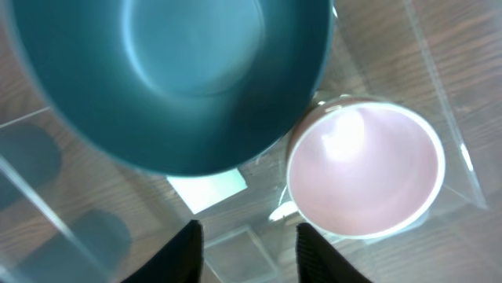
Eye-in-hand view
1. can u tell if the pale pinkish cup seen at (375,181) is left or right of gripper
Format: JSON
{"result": "right"}
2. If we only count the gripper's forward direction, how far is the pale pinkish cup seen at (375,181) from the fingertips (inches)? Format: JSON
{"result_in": 2.4}
